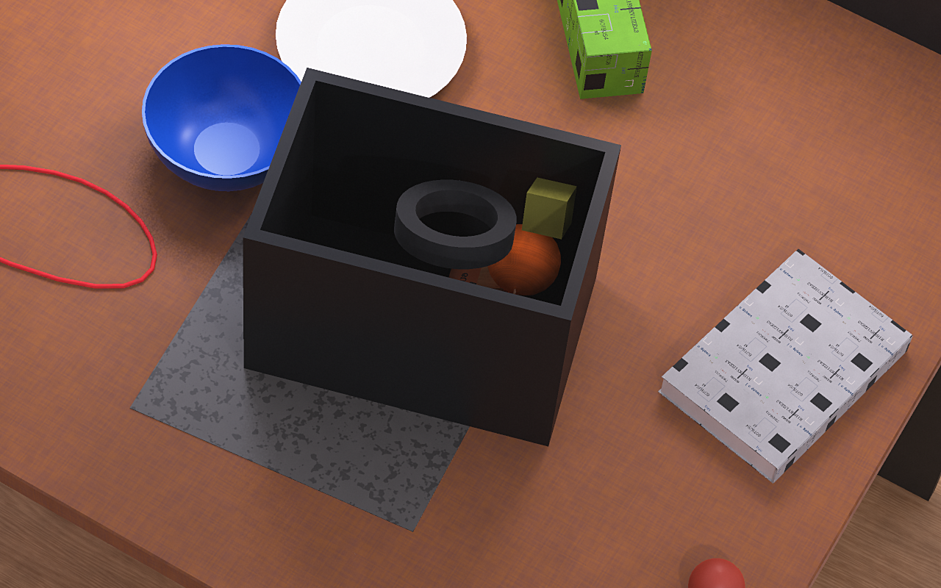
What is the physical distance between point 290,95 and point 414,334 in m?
0.37

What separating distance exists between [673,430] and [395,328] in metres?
0.30

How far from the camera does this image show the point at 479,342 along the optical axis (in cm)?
242.9

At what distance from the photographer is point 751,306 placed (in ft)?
8.59

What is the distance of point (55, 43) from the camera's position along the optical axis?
2773mm

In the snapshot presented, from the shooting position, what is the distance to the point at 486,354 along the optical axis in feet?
8.02

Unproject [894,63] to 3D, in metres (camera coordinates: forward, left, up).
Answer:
(2.832, -0.445, 0.242)

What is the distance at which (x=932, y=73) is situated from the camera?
2.83 m

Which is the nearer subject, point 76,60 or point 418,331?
point 418,331

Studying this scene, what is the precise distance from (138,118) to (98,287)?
0.688 ft

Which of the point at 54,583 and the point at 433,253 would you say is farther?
the point at 54,583

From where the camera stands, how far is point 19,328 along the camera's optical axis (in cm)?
258.0

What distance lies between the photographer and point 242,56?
8.880 feet

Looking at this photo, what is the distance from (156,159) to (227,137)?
7.5cm

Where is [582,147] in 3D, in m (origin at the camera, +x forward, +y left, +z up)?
(2.470, -0.103, 0.134)

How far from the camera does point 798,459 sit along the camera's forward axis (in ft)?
8.39

